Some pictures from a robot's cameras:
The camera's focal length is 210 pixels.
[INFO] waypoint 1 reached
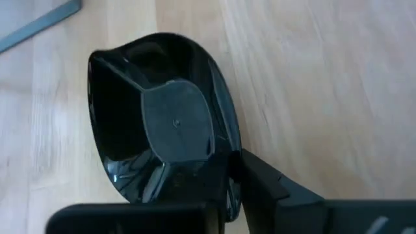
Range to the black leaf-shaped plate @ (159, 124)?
~12.5cm.
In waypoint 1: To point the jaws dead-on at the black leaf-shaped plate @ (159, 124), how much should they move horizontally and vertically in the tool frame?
Left: 4.0cm, up: 1.0cm.
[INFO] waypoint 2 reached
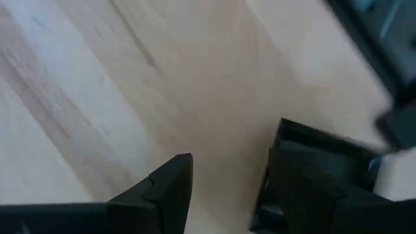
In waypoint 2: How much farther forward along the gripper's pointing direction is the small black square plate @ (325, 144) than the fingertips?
~1.7cm.
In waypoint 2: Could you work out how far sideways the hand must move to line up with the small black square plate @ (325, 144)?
Right: 6.0cm.
